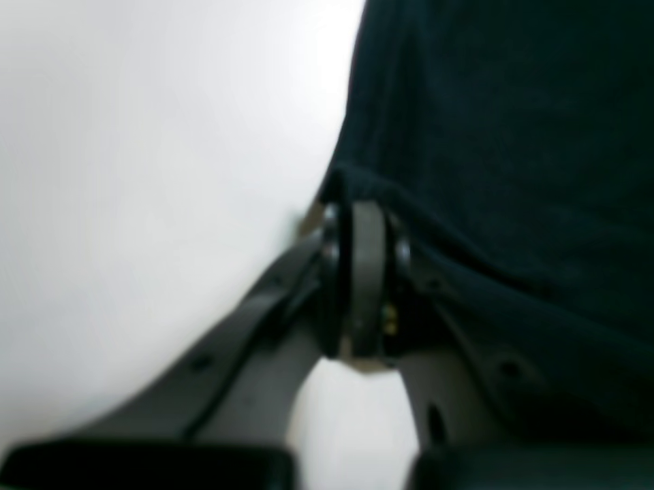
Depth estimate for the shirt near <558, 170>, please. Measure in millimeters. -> ~166 mm
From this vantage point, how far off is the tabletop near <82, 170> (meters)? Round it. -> ~0.15 m
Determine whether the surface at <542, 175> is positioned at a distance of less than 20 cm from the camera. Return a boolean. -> True
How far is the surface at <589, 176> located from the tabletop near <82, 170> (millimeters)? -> ~220 mm
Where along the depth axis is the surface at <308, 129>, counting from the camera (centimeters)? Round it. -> ~15 cm
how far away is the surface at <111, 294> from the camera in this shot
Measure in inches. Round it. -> ~6 in
